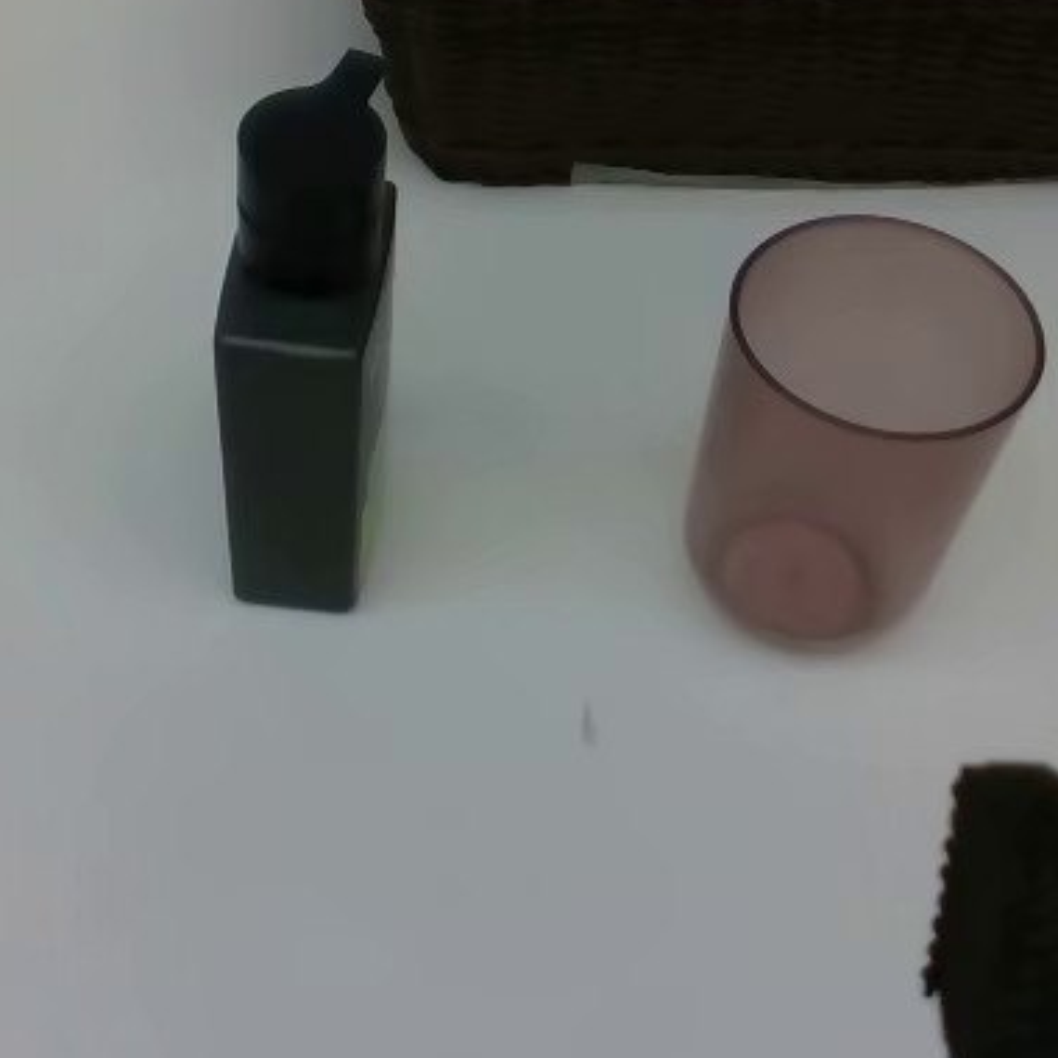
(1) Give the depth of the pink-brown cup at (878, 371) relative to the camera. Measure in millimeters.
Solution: 415 mm or so.
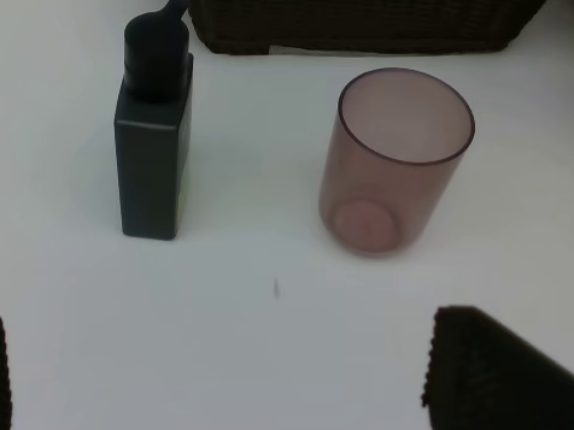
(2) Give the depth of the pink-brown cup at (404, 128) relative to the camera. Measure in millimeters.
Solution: 411 mm or so.
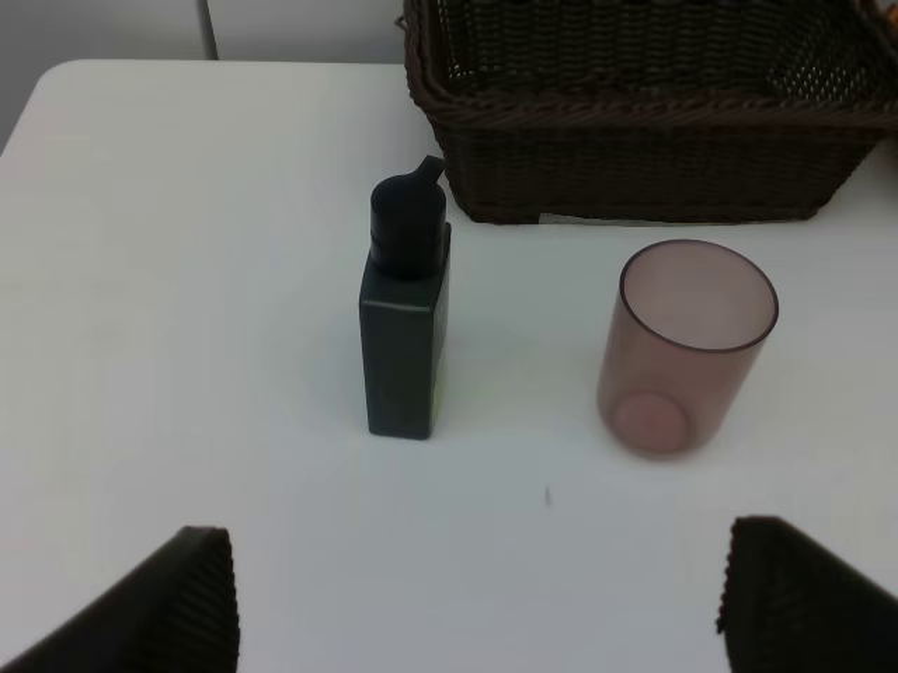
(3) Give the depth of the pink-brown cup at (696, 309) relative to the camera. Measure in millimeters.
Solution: 411 mm or so.
